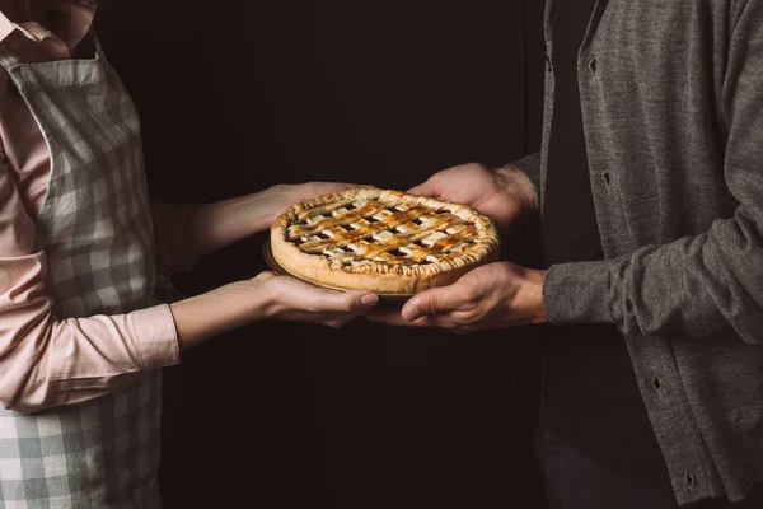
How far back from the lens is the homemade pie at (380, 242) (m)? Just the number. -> 1.711
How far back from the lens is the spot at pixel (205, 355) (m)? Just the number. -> 2.171
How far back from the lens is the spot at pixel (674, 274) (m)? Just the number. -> 1.526
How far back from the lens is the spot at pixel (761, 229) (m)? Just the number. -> 1.454
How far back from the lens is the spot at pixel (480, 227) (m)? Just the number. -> 1.753
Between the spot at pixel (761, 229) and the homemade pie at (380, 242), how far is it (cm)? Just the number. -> 46.4
